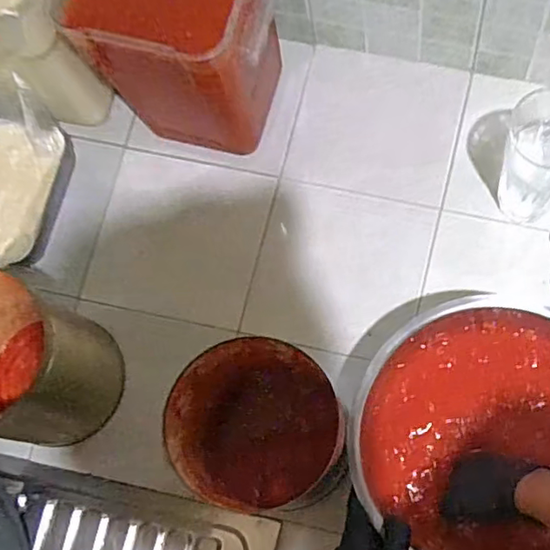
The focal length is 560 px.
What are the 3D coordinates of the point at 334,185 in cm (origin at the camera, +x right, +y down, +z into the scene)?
(8.0, -9.8, 72.3)

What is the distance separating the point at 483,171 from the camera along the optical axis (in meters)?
0.693

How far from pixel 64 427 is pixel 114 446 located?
58mm

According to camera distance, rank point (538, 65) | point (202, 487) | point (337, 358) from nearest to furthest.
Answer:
point (202, 487) → point (337, 358) → point (538, 65)

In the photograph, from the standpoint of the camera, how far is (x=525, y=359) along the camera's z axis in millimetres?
542

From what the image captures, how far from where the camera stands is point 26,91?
0.748m

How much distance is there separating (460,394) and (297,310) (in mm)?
222

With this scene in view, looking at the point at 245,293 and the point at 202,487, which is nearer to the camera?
the point at 202,487

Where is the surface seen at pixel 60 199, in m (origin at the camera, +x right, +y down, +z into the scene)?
(-0.241, -0.072, 0.767)

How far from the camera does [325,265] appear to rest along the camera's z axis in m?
0.690

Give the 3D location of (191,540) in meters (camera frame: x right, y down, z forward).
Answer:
(-0.093, 0.298, 0.599)

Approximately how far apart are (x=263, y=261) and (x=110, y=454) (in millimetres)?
287

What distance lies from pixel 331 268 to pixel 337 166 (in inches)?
5.06

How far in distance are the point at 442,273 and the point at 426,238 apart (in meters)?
0.047

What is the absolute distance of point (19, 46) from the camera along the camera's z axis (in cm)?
69.2

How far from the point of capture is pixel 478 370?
1.811ft

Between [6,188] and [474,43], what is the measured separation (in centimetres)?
57.6

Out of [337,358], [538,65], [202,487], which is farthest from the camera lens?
[538,65]

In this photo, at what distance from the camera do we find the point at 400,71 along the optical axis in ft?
2.511

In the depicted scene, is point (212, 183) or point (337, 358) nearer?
point (337, 358)

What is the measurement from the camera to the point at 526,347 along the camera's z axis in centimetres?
54.4

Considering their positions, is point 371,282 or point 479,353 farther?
point 371,282

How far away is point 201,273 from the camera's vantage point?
0.717m
